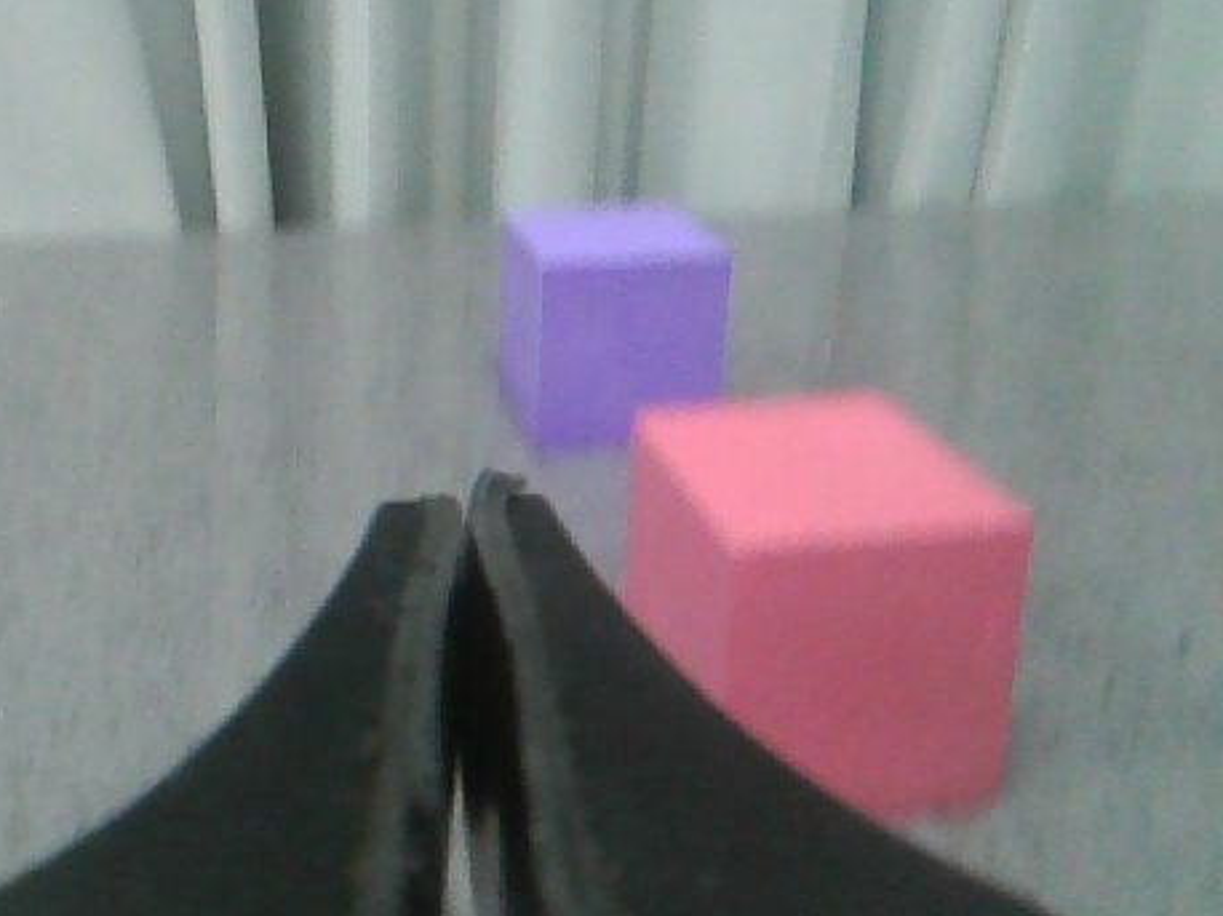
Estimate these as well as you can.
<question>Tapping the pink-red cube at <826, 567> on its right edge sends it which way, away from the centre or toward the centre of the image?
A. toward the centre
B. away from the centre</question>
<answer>A. toward the centre</answer>
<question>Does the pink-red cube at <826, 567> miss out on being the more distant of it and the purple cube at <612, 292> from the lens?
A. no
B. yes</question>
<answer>B. yes</answer>
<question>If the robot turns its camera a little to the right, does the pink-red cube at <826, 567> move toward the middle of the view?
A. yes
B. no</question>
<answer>A. yes</answer>
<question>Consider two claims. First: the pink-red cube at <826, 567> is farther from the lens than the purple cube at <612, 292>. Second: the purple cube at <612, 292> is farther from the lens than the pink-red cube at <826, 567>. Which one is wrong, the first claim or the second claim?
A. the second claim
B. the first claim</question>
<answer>B. the first claim</answer>
